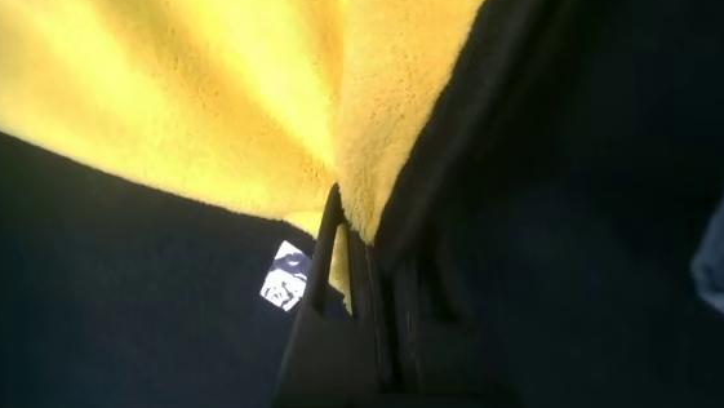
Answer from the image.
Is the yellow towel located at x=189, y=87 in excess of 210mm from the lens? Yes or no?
no

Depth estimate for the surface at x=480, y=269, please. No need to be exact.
145mm

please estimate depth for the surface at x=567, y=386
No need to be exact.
147mm

